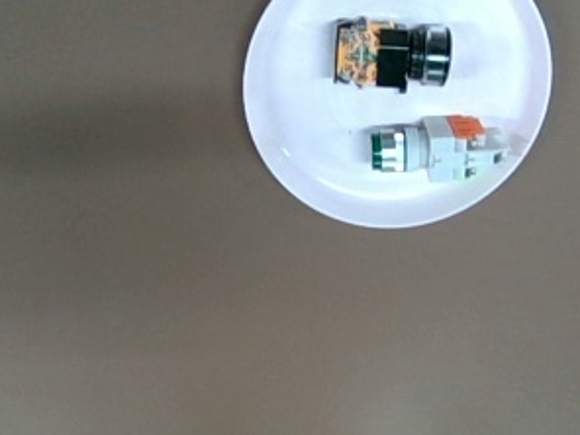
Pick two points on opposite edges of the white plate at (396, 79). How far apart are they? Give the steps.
Actual size ~ 18.3 cm
Opposite edges: (245, 79), (549, 79)
Size in the image = 549 - 245 = 304 px
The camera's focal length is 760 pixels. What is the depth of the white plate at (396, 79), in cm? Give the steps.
Distance from the camera = focal length * actual size / size in the image = 760 * 18.3 / 304 = 45.8 cm
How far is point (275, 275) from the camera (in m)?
0.54
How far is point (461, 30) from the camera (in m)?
0.45
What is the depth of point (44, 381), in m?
0.58
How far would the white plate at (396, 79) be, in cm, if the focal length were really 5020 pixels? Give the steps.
Distance from the camera = focal length * actual size / size in the image = 5020 * 18.3 / 304 = 302.2 cm
